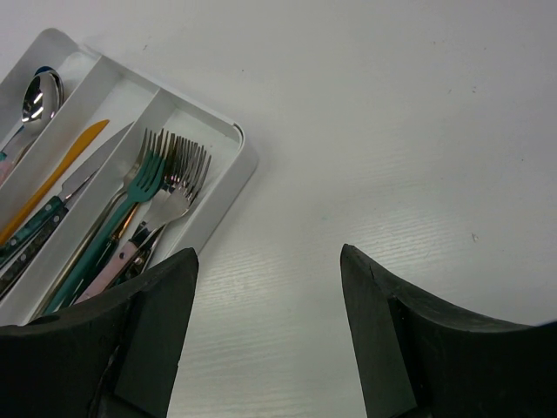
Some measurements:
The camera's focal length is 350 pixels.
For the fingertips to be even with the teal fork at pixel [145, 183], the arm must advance 13.7 cm.
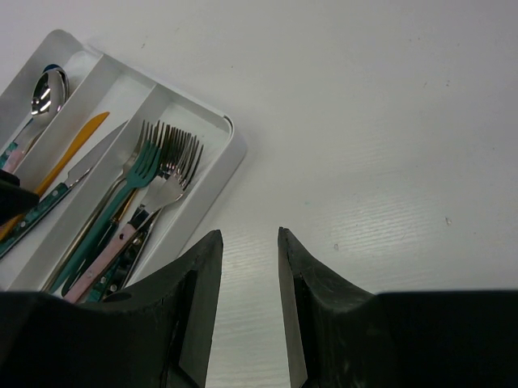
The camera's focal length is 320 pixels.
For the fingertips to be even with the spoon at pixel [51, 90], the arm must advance 22.6 cm.
